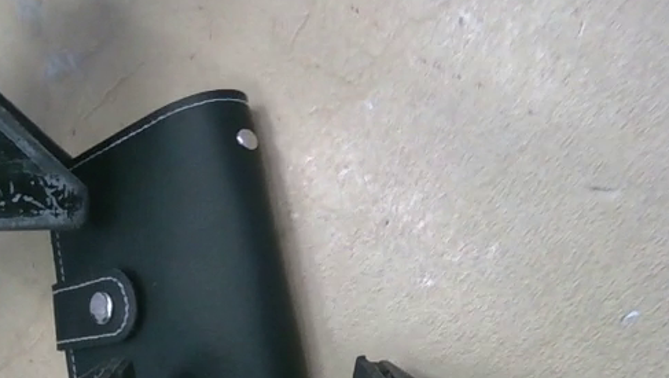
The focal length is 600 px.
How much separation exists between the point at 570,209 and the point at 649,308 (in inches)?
1.07

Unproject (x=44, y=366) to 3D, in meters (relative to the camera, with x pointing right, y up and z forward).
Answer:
(-0.106, -0.065, 0.202)

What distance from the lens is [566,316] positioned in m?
0.143

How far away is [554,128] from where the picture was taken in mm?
154

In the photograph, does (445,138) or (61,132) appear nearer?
(445,138)

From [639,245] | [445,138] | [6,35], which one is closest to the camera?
[639,245]

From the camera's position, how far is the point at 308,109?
18.2cm

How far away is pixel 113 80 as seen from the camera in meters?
0.216

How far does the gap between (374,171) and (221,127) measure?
0.045 meters

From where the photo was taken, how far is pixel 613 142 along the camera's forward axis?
0.149 meters

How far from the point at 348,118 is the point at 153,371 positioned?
0.092 meters

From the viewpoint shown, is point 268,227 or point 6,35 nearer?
point 268,227

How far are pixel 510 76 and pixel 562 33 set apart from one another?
0.60 inches

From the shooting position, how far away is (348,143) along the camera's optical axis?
174 mm

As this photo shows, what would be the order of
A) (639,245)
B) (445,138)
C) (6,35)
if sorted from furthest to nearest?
(6,35) → (445,138) → (639,245)

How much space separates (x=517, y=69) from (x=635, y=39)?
0.026 m

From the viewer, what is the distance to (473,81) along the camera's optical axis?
16.4 cm

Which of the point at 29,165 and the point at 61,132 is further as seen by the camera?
the point at 61,132

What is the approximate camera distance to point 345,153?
17.4 centimetres

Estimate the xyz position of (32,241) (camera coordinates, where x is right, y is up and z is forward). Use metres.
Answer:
(-0.117, -0.020, 0.217)

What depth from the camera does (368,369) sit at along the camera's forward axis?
0.139 m

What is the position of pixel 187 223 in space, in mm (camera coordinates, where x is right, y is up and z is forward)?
(-42, -10, 166)

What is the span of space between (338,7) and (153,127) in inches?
2.60
